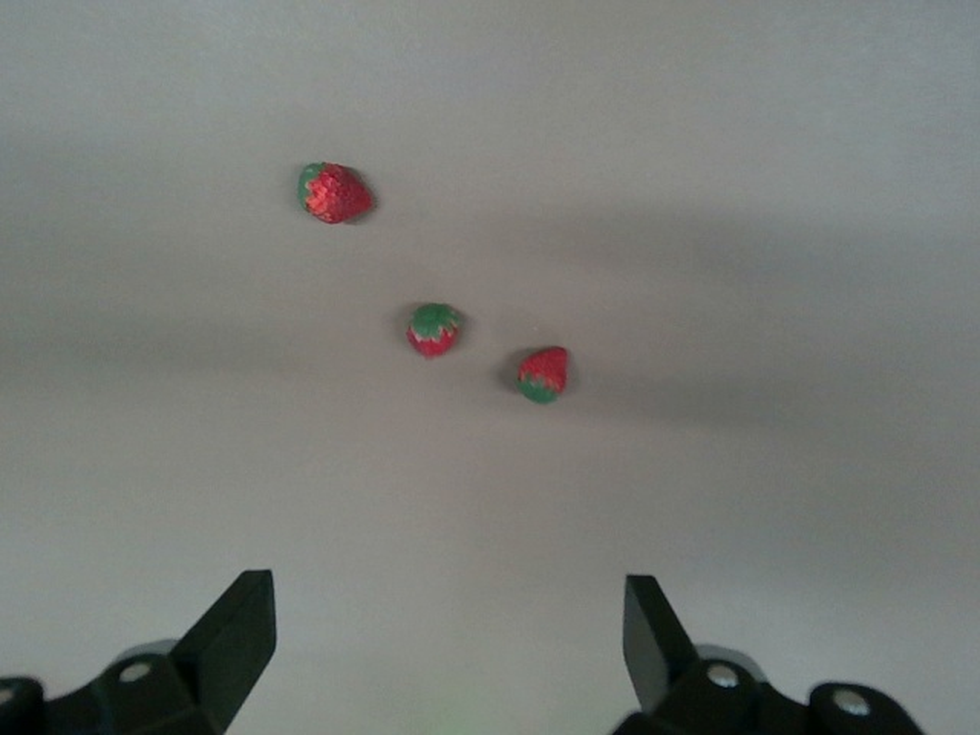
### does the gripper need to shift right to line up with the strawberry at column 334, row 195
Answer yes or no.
No.

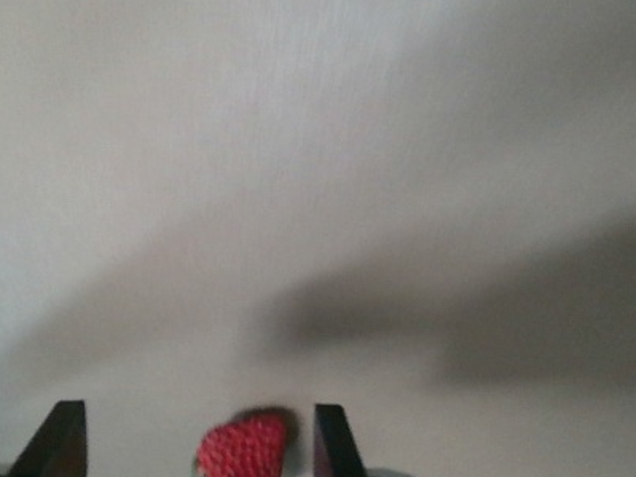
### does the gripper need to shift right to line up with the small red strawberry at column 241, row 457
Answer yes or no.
Yes.

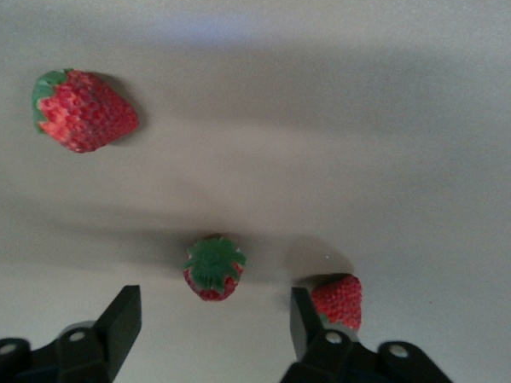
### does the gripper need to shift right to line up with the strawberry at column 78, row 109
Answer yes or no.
No.

